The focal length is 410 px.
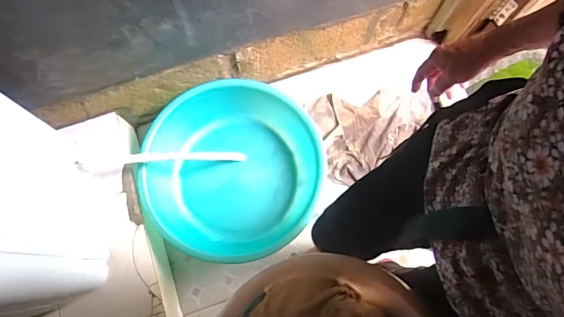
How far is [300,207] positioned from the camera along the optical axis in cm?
123.2

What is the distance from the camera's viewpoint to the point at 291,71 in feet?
4.335

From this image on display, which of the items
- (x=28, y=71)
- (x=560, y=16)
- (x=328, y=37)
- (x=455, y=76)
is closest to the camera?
(x=560, y=16)

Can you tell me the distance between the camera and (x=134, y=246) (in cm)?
106.5

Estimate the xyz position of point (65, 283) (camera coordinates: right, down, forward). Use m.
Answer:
(-0.441, 0.254, 0.821)

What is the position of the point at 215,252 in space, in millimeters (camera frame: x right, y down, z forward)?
(-175, 246, 1066)

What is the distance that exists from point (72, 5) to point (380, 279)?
2.412ft

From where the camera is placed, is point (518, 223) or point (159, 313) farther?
point (159, 313)

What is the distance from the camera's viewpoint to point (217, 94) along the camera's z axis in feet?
3.924

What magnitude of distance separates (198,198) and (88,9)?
647 millimetres

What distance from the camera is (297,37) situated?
1127 mm

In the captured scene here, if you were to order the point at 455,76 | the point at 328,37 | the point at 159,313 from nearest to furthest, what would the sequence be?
the point at 455,76 < the point at 159,313 < the point at 328,37

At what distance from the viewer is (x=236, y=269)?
1.205 metres

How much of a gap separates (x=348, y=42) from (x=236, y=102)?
39.5 cm

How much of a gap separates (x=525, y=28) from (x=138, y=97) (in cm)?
97.1

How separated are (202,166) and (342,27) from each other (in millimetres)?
593

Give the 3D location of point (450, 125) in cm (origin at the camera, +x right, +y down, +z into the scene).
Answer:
(19.3, -3.8, 47.2)

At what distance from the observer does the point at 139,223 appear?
3.585 ft

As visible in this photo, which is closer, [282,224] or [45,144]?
[45,144]

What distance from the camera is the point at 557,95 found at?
0.842 ft

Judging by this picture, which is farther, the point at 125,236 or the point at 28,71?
the point at 125,236

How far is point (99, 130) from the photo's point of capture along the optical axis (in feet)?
3.859

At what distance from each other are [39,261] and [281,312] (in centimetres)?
43.2
